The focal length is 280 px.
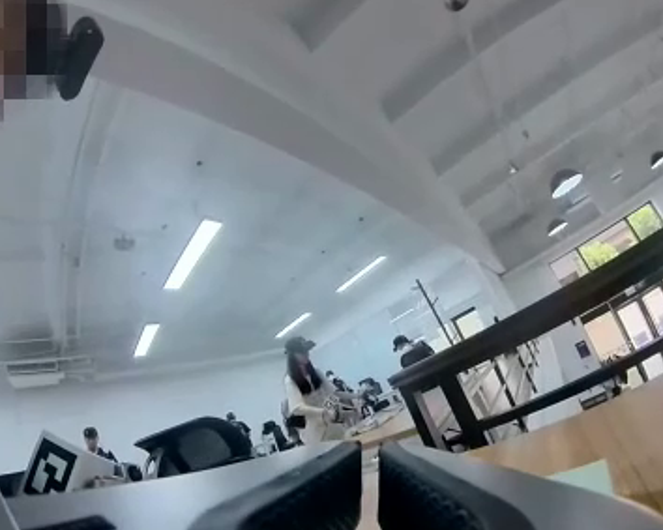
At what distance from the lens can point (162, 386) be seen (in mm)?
5416

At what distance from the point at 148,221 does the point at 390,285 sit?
491.6 cm

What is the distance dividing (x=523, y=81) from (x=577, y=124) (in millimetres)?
1898

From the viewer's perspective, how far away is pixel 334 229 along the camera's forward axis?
508.4 centimetres

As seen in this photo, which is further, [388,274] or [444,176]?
[388,274]

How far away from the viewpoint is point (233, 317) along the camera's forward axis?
6.387 m

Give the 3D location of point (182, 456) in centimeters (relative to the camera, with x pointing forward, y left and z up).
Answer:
(60.8, 40.5, -47.9)

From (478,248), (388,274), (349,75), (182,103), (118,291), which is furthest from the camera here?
(388,274)

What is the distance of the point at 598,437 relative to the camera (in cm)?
30.3

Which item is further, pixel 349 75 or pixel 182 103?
pixel 349 75

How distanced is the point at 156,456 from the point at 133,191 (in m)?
3.122

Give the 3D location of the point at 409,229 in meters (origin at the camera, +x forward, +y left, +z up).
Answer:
(5.834, -1.615, 0.772)

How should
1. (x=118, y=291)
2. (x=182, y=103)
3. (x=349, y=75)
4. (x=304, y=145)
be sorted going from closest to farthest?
1. (x=182, y=103)
2. (x=304, y=145)
3. (x=349, y=75)
4. (x=118, y=291)

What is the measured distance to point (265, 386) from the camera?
6841mm

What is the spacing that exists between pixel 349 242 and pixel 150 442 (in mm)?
5175

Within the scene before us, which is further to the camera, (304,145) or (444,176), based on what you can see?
(444,176)

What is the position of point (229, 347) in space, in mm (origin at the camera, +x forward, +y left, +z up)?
(6694, 2546, -1968)

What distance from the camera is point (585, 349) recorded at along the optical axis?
5245 mm

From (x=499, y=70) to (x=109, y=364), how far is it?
27.329ft

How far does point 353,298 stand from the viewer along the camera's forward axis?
267.80 inches

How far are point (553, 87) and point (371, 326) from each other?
19.098 ft

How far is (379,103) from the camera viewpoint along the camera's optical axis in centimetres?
320.2

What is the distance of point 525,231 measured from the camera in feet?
21.964
